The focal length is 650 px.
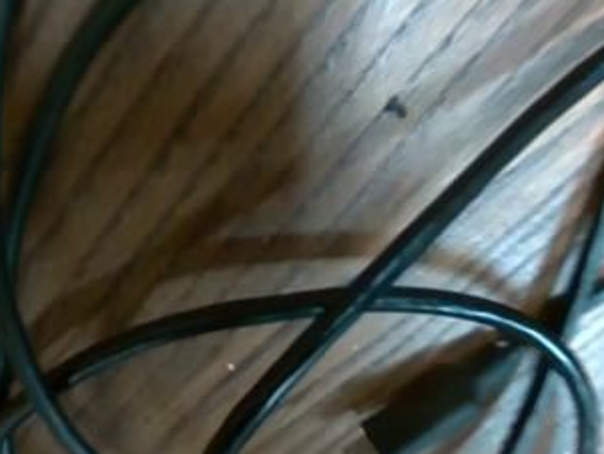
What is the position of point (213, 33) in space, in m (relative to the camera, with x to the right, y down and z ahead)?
(-0.015, -0.032, 0.113)

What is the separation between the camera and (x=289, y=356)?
113 mm

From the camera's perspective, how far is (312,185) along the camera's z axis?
12.4 cm

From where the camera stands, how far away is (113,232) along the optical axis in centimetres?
12.3

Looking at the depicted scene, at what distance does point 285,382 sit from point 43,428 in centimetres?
6.0

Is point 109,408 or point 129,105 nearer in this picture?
point 129,105

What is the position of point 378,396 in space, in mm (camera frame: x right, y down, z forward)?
(17, 38, 143)

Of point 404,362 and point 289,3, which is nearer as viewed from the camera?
point 289,3

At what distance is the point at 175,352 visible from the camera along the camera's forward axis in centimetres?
13.4

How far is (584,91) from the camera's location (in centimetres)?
11.8

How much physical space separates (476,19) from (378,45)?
18 mm

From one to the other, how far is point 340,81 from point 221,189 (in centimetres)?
2.9

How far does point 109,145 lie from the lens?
0.386 ft

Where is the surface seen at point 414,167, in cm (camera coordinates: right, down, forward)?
(2.2, -1.1, 12.5)

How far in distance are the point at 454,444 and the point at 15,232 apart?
10.6 centimetres

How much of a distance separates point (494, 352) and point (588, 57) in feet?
0.205

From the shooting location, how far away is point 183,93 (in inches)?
4.56

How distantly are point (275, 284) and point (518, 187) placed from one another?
0.170ft

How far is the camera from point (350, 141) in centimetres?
12.2

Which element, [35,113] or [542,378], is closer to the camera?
[35,113]

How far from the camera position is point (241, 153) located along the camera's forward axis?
0.395ft
